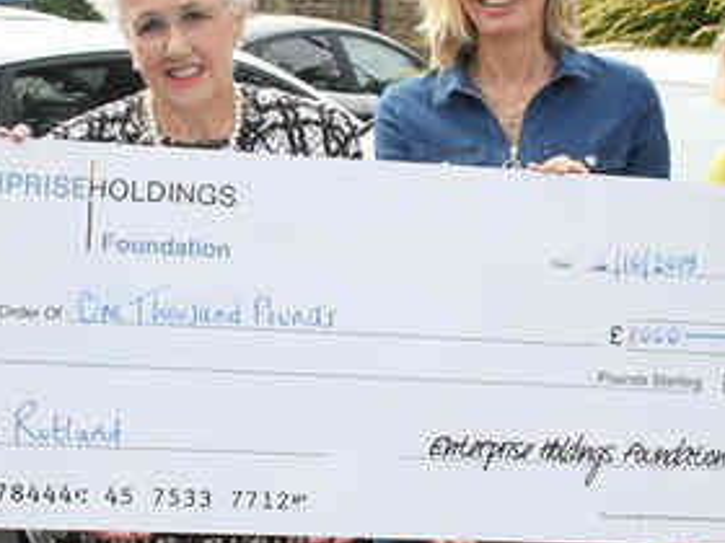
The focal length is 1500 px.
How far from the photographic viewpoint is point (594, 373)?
2535mm

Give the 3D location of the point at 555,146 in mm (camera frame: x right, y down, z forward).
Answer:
(346, -225, 2731)

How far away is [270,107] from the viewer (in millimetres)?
2636

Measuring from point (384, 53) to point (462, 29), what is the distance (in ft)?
29.1

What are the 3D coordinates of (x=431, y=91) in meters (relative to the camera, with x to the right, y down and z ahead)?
(0.13, -0.34, 2.84)

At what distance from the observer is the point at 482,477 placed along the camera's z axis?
2.49 m

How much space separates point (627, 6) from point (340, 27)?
105 inches

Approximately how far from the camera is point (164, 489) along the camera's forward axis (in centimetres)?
238

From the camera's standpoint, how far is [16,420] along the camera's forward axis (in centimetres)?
233

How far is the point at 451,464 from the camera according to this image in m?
2.48

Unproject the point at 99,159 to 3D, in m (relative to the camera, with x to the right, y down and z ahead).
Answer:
(-0.42, -0.18, 2.36)

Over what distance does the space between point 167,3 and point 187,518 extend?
2.76 ft

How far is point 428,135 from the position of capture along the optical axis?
2801 mm

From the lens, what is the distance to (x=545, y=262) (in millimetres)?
2512

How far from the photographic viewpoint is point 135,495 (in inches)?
93.2
